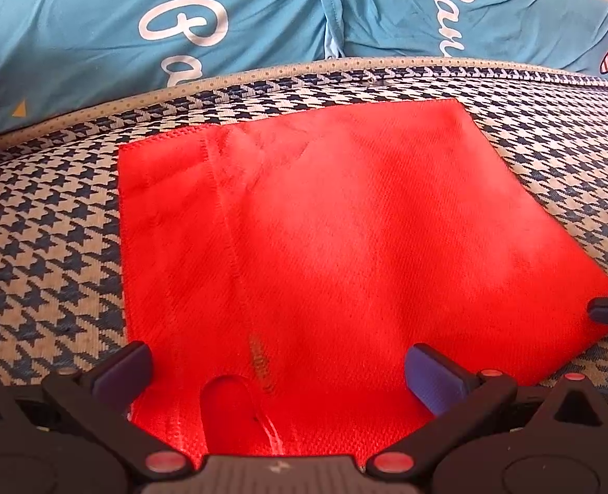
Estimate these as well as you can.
relative depth point (350, 25) wrt point (340, 366) (meters):
0.212
3D dist point (425, 358) to point (85, 11) (meters):
0.388
point (85, 11) camera distance (meters):
0.272
